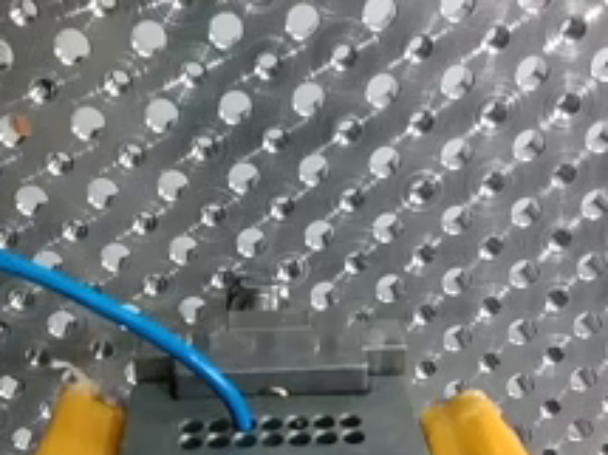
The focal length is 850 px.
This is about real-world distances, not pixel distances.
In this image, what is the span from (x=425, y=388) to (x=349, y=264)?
0.170ft

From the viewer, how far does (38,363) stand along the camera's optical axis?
10.19 inches

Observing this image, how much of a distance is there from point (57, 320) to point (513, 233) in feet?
0.453

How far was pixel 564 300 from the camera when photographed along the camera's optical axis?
26.5 cm

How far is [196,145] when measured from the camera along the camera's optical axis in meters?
0.238

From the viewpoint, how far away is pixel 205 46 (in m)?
0.226

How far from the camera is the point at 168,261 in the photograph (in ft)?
0.817

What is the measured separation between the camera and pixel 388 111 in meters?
0.237

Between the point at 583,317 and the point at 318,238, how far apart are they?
3.48 inches

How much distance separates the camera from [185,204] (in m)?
0.243

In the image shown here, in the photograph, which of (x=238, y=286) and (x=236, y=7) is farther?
(x=238, y=286)

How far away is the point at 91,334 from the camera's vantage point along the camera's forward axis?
0.839 ft

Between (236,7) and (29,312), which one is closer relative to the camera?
(236,7)

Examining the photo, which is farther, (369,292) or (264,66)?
(369,292)

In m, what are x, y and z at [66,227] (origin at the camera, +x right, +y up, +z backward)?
(-0.068, 0.000, -0.241)

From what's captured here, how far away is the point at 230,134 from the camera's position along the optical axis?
236 mm

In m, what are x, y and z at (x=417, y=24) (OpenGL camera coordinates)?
(0.029, 0.053, -0.229)

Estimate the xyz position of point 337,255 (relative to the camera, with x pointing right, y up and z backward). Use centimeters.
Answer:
(1.0, -0.8, -25.3)

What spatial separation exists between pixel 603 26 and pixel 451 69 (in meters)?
0.041

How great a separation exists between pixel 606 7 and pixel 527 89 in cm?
2.8
